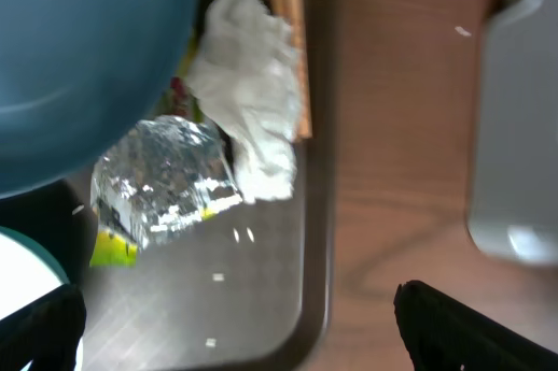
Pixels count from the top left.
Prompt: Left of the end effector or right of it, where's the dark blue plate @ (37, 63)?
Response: left

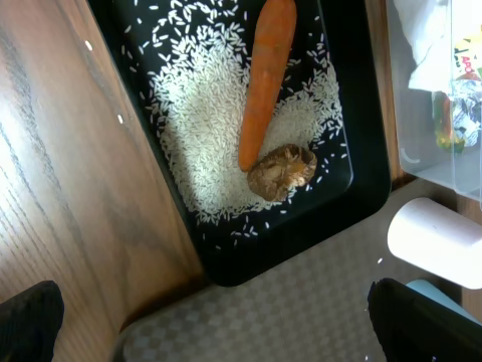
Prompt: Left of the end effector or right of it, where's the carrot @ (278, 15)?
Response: right

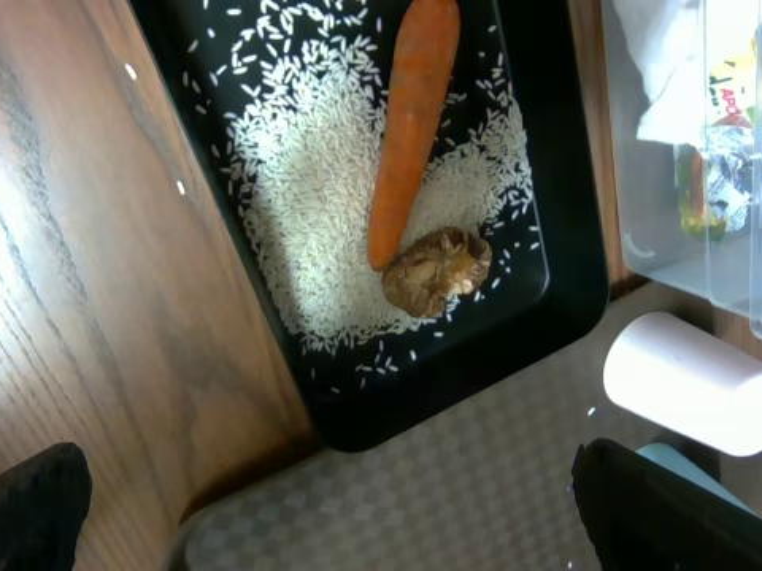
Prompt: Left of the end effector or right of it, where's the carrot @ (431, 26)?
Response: right

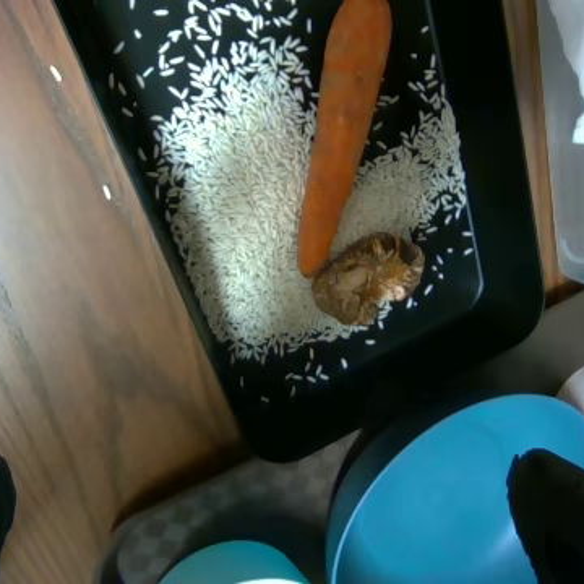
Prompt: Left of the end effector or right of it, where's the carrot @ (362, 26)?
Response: right

